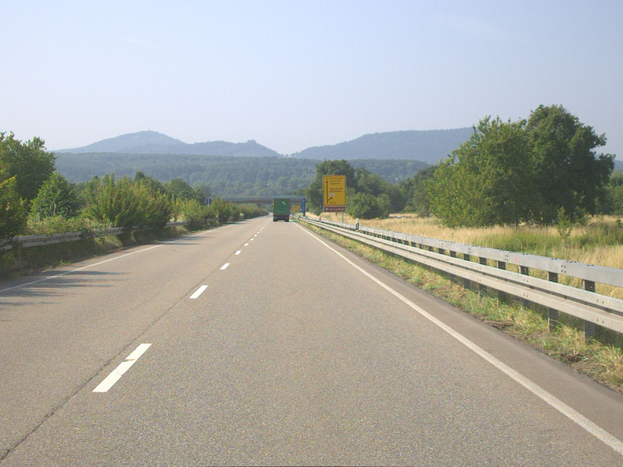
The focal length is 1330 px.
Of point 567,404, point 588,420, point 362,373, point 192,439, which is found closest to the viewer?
point 192,439

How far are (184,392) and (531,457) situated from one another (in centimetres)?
376

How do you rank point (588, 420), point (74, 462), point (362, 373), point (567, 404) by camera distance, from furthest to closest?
point (362, 373), point (567, 404), point (588, 420), point (74, 462)

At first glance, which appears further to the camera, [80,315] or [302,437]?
[80,315]

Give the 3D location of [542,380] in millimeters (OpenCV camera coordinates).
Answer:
(2114, 1336, 12214)

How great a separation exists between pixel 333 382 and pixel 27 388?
2.69 m

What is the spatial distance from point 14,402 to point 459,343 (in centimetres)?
658

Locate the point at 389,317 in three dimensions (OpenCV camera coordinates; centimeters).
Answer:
(112, 120, 1920)

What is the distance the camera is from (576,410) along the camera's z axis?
34.1ft

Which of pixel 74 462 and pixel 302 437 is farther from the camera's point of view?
pixel 302 437

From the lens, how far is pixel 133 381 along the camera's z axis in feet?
38.4

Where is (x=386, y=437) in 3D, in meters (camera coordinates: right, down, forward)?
(0.51, 1.37, 9.08)

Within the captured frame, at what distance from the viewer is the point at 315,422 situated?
9.68 meters

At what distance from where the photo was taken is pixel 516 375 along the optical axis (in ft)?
41.2

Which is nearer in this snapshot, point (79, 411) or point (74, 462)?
point (74, 462)

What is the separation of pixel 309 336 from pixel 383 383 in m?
4.46

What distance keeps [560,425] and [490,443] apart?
96 centimetres

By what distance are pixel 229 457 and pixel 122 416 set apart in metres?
1.76

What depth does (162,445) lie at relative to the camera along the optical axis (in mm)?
8715

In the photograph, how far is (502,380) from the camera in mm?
12218

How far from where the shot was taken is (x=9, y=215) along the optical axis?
1248 inches

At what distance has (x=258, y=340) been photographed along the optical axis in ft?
51.3

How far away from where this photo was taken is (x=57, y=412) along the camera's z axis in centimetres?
989
